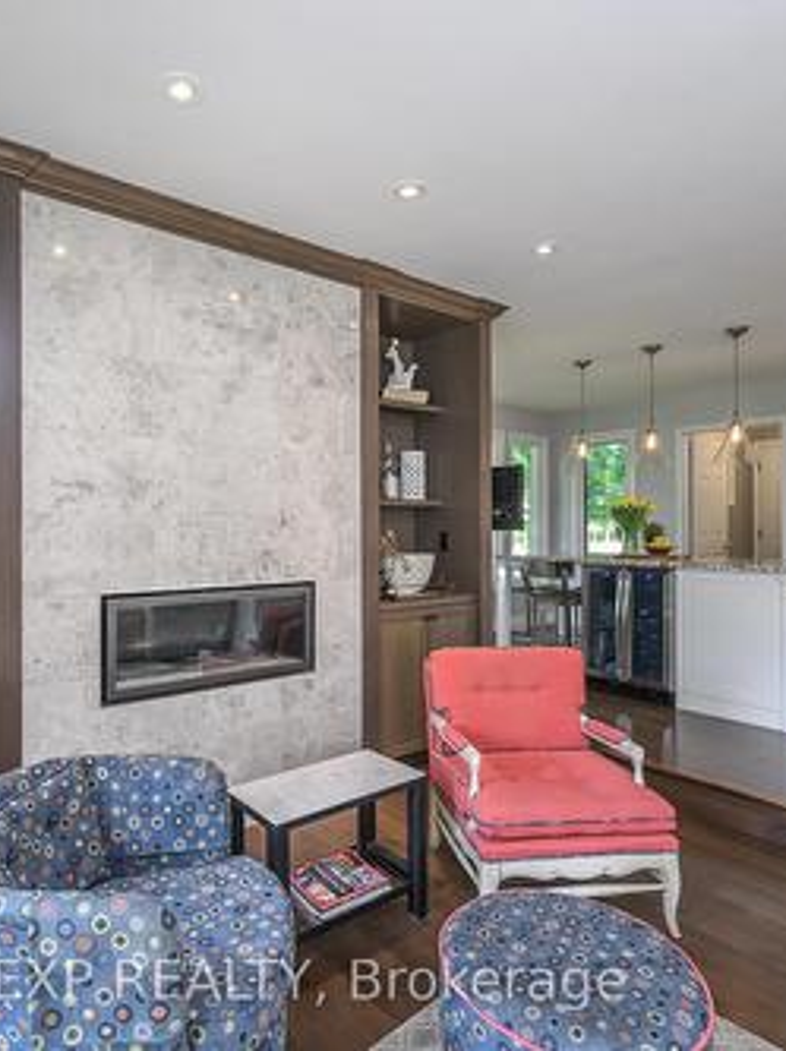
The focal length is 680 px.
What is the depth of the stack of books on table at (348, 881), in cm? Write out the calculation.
Edge pixels: (297, 909), (385, 872)
True size ≈ 32.0 cm
Size in the image = √((385 - 297)² + (909 - 872)²) = 95 px
Depth = focal length × true size / size in the image = 680 × 32.0 / 95 = 229.1 cm
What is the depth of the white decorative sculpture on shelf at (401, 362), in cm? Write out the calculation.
Edge pixels: (398, 338), (400, 391)
True size ≈ 30.7 cm
Size in the image = √((400 - 398)² + (391 - 338)²) = 53 px
Depth = focal length × true size / size in the image = 680 × 30.7 / 53 = 393.9 cm
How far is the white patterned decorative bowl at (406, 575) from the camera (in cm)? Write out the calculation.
Edge pixels: (383, 572), (433, 572)
True size ≈ 28.1 cm
Size in the image = 433 - 383 = 50 px
Depth = focal length × true size / size in the image = 680 × 28.1 / 50 = 382.2 cm
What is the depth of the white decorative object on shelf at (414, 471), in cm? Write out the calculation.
Edge pixels: (413, 448), (413, 501)
True size ≈ 30.9 cm
Size in the image = 501 - 448 = 53 px
Depth = focal length × true size / size in the image = 680 × 30.9 / 53 = 396.5 cm
